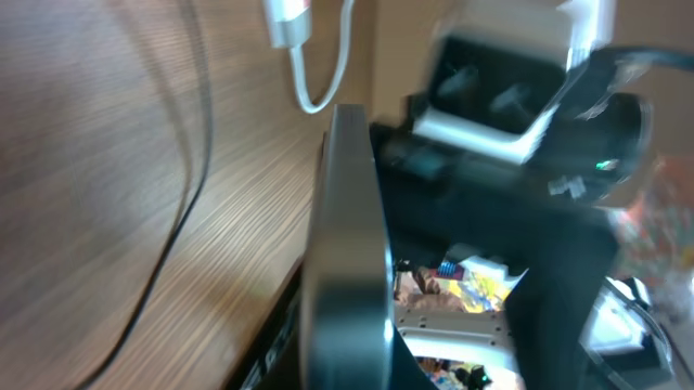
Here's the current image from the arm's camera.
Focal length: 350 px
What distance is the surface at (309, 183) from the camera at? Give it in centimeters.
56.8 cm
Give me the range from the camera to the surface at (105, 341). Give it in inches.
9.7 in
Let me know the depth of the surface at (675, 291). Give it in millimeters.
2539 mm
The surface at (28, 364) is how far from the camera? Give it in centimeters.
19.9 cm
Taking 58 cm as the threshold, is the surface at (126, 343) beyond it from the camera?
no
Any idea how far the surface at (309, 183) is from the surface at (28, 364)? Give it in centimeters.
40.5 cm
